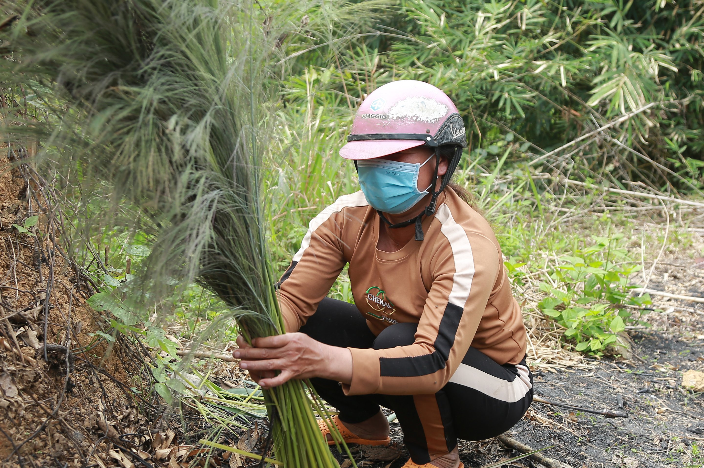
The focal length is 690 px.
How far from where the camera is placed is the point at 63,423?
177 cm

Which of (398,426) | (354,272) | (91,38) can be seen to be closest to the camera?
(91,38)

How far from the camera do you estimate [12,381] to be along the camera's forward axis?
172 cm

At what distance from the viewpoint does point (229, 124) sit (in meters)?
1.60

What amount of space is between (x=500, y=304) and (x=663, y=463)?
87 cm

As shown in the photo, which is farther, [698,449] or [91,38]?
[698,449]

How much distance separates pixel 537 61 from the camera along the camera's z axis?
5.35 metres

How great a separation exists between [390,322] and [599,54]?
408 cm

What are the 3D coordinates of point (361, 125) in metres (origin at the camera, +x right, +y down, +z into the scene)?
(0.03, -0.30, 1.89)

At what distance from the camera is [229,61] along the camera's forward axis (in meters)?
1.60

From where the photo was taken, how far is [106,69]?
147 centimetres

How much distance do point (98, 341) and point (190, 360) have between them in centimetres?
37

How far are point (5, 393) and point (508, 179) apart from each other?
3.96 m

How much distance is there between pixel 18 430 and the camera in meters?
1.68

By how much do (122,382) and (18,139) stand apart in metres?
0.81

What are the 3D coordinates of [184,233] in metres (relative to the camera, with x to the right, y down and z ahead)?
(-0.36, 0.00, 1.51)

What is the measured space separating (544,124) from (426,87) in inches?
154

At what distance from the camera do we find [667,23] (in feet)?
19.7

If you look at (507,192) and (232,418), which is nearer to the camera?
(232,418)

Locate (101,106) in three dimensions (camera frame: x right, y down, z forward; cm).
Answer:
(-53, -27, 146)

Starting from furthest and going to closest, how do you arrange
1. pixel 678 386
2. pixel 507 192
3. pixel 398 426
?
1. pixel 507 192
2. pixel 678 386
3. pixel 398 426

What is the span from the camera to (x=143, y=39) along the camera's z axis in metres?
1.47
